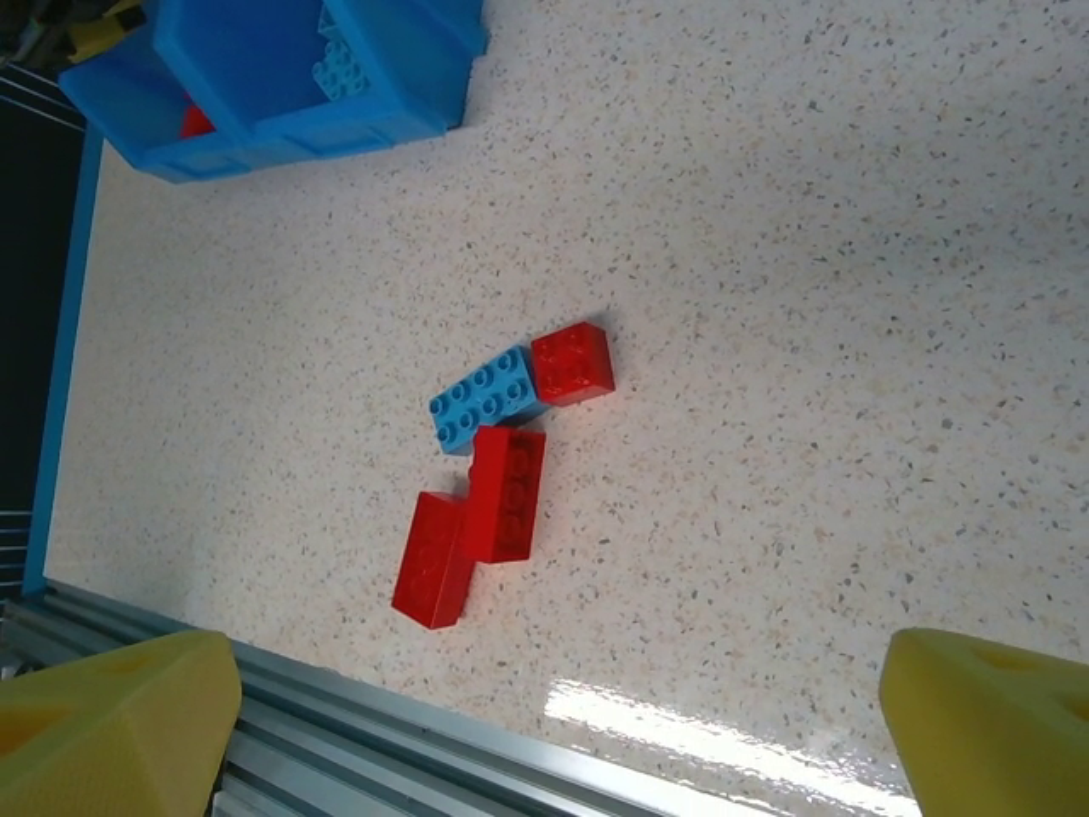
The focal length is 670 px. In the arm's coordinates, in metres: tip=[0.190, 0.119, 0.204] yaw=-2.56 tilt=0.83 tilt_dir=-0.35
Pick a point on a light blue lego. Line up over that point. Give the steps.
Light blue lego: pixel (485, 399)
Going straight down, the gripper lands at: (837, 579)
Gap right in the image ≈ -0.153 m
Gap up in the image ≈ 0.085 m
Image right, in the arm's axes = (cos(yaw), sin(yaw)) = (cos(-2.56), sin(-2.56)) = (-0.836, -0.549)
Image up, in the arm's axes = (-sin(yaw), cos(yaw)) = (0.549, -0.836)
Move = gap right × image right + gap up × image up = -0.153 × (-0.836, -0.549) + 0.085 × (0.549, -0.836) = (0.175, 0.013) m
Goal = tip + move = (0.190, 0.119) + (0.175, 0.013) = (0.365, 0.132) m
Distance to move = √(0.175² + 0.013²) = 0.175 m
Lined up to begin with (within 0.02 m)? 0.175 ≥ 0.02, so no
